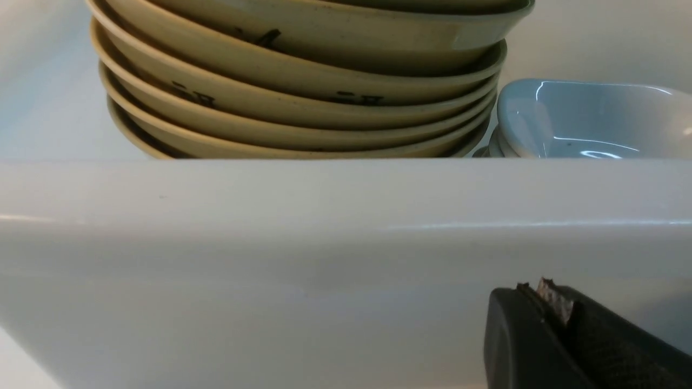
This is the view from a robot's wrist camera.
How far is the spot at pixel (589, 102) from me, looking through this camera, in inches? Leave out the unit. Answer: 11.0
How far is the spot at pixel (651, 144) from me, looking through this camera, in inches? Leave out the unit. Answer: 10.8
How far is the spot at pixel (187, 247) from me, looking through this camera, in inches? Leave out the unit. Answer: 4.5
